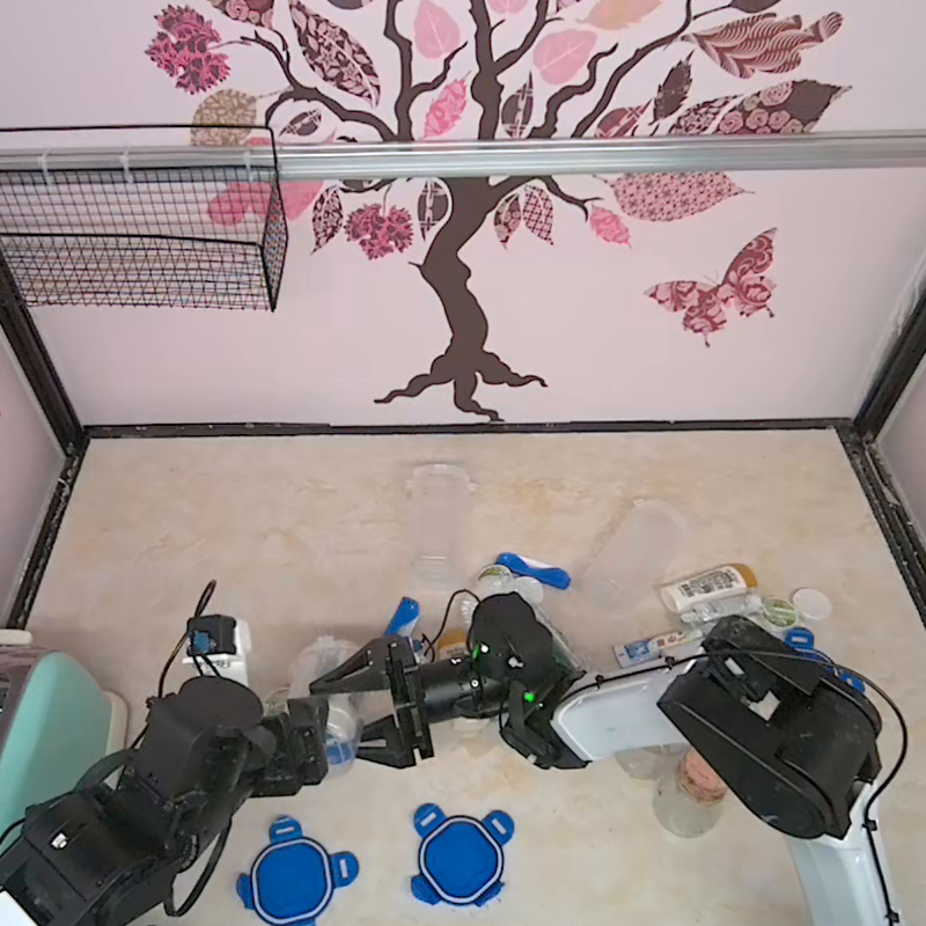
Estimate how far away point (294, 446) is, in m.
1.246
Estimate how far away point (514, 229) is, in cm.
105.3
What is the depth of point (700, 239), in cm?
106.7
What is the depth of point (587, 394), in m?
1.258
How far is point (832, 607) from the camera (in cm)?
102.5
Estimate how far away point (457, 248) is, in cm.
107.2
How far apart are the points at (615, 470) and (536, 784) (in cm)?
47.6
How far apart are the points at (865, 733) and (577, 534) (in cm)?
59.6
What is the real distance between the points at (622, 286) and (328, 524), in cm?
50.7
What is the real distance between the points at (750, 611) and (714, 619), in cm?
5.2
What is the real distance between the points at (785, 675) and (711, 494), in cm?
62.9
